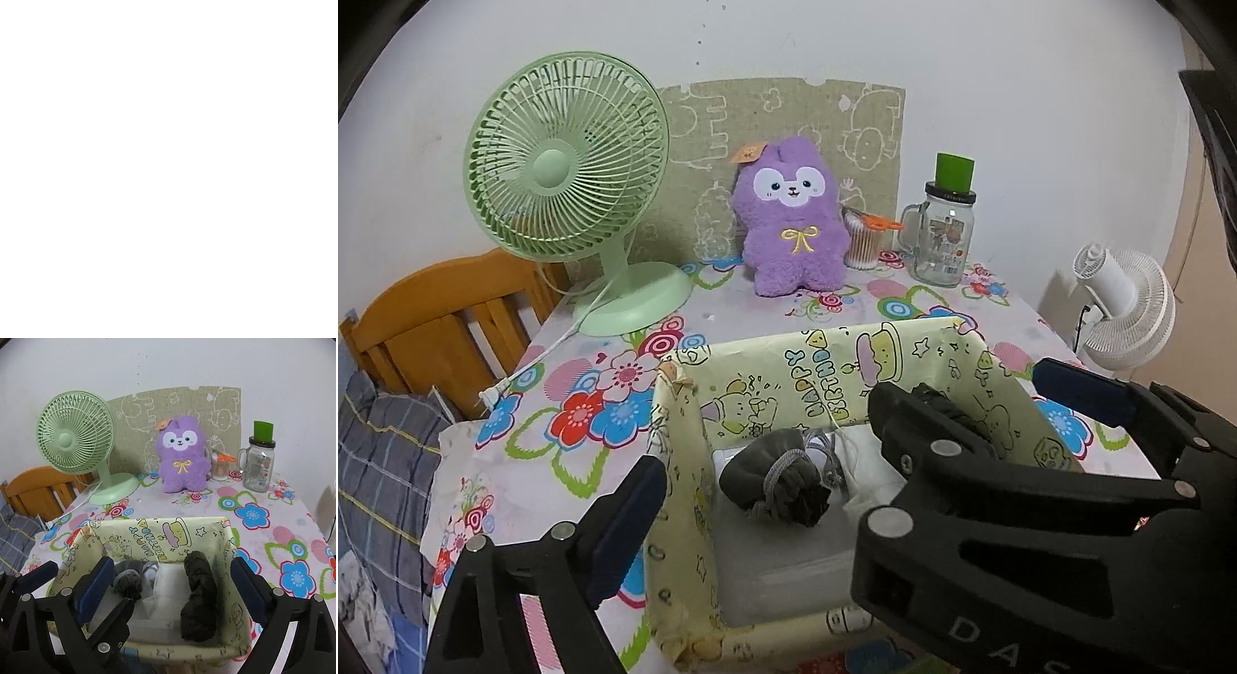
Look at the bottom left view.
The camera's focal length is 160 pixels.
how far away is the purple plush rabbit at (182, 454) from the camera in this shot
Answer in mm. 384 mm
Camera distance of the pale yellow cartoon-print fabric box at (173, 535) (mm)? 198 mm
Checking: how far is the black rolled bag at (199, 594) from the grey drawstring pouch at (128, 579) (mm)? 96 mm
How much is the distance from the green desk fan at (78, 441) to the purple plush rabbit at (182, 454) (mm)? 251 mm
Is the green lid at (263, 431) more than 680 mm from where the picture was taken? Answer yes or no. No
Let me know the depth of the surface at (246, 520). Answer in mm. 303 mm
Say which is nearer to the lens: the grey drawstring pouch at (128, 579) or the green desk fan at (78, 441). The grey drawstring pouch
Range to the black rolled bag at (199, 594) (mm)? 134 mm
